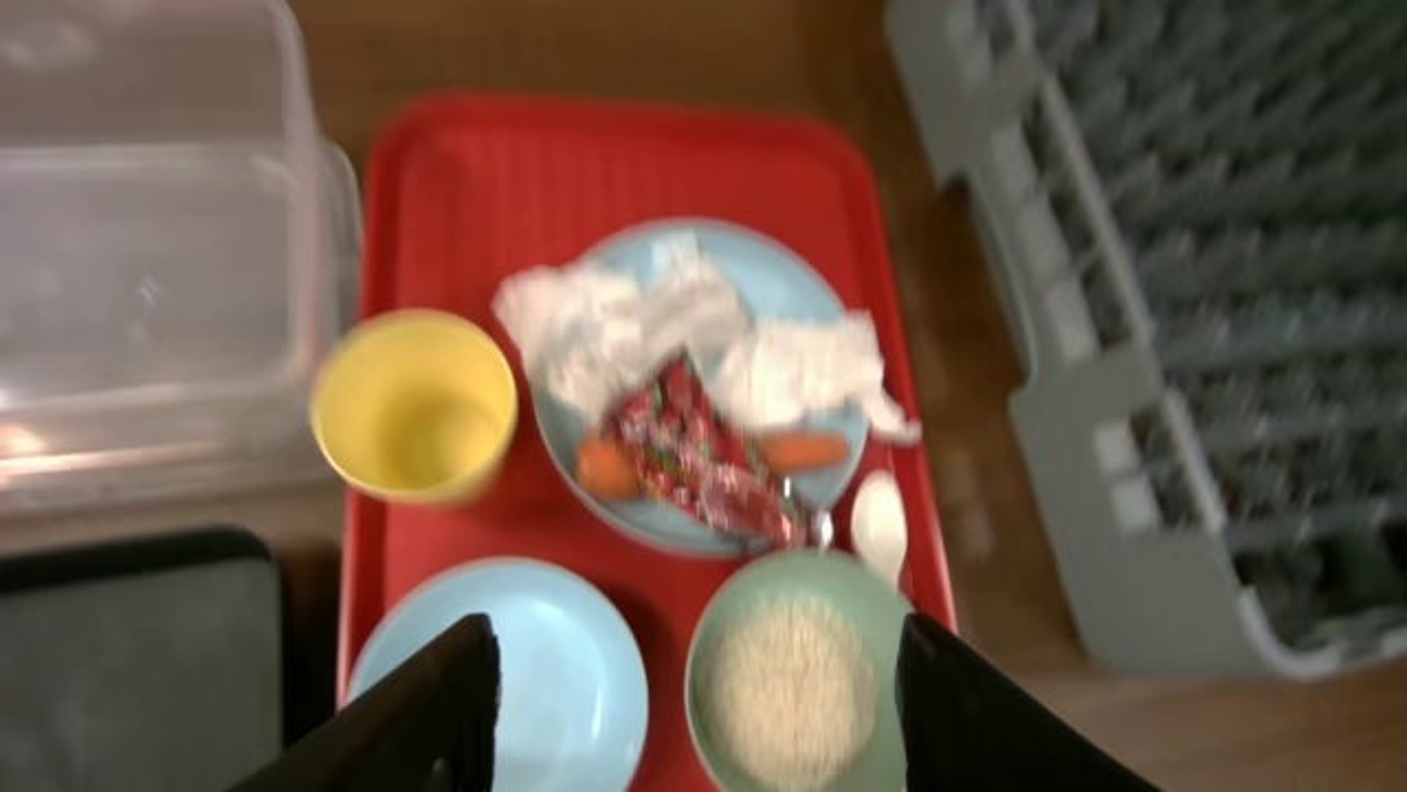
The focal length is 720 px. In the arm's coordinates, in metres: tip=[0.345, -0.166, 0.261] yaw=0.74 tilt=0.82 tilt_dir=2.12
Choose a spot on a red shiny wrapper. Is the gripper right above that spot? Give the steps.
Red shiny wrapper: at (695, 458)
Spot straight below the gripper: (591, 652)
Error right in the image ≈ 0.043 m
Error up in the image ≈ 0.089 m
Image right, in the arm's axes = (cos(yaw), sin(yaw)) = (cos(0.74), sin(0.74)) = (0.738, 0.674)
Image up, in the arm's axes = (-sin(yaw), cos(yaw)) = (-0.674, 0.738)
Move = error right × image right + error up × image up = 0.043 × (0.738, 0.674) + 0.089 × (-0.674, 0.738) = (-0.028, 0.095) m
New position = tip + move = (0.345, -0.166) + (-0.028, 0.095) = (0.317, -0.071) m
Length of the move = √((-0.028)² + 0.095²) = 0.099 m
Lined up (within 0.02 m)? 0.099 ≥ 0.02, so no
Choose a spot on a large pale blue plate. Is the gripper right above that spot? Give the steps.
Large pale blue plate: at (574, 713)
Spot straight below the gripper: (591, 652)
Error right in the image ≈ -0.005 m
Error up in the image ≈ -0.028 m
Image right, in the arm's axes = (cos(yaw), sin(yaw)) = (cos(0.74), sin(0.74)) = (0.738, 0.674)
Image up, in the arm's axes = (-sin(yaw), cos(yaw)) = (-0.674, 0.738)
Move = error right × image right + error up × image up = -0.005 × (0.738, 0.674) + (-0.028) × (-0.674, 0.738) = (0.015, -0.024) m
New position = tip + move = (0.345, -0.166) + (0.015, -0.024) = (0.360, -0.190) m
Length of the move = √(0.015² + (-0.024)²) = 0.028 m
Lined up (within 0.02 m)? 0.028 ≥ 0.02, so no
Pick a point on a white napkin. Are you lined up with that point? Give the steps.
White napkin: at (599, 326)
Spot straight below the gripper: (591, 652)
Error right in the image ≈ -0.006 m
Error up in the image ≈ 0.150 m
Image right, in the arm's axes = (cos(yaw), sin(yaw)) = (cos(0.74), sin(0.74)) = (0.738, 0.674)
Image up, in the arm's axes = (-sin(yaw), cos(yaw)) = (-0.674, 0.738)
Move = error right × image right + error up × image up = -0.006 × (0.738, 0.674) + 0.150 × (-0.674, 0.738) = (-0.106, 0.107) m
New position = tip + move = (0.345, -0.166) + (-0.106, 0.107) = (0.239, -0.059) m
Length of the move = √((-0.106)² + 0.107²) = 0.151 m
Lined up (within 0.02 m)? 0.151 ≥ 0.02, so no
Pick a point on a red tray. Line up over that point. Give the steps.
Red tray: at (511, 177)
Spot straight below the gripper: (591, 652)
Error right in the image ≈ -0.062 m
Error up in the image ≈ 0.260 m
Image right, in the arm's axes = (cos(yaw), sin(yaw)) = (cos(0.74), sin(0.74)) = (0.738, 0.674)
Image up, in the arm's axes = (-sin(yaw), cos(yaw)) = (-0.674, 0.738)
Move = error right × image right + error up × image up = -0.062 × (0.738, 0.674) + 0.260 × (-0.674, 0.738) = (-0.221, 0.150) m
New position = tip + move = (0.345, -0.166) + (-0.221, 0.150) = (0.124, -0.016) m
Length of the move = √((-0.221)² + 0.150²) = 0.267 m
Lined up to begin with (within 0.02 m)? 0.267 ≥ 0.02, so no
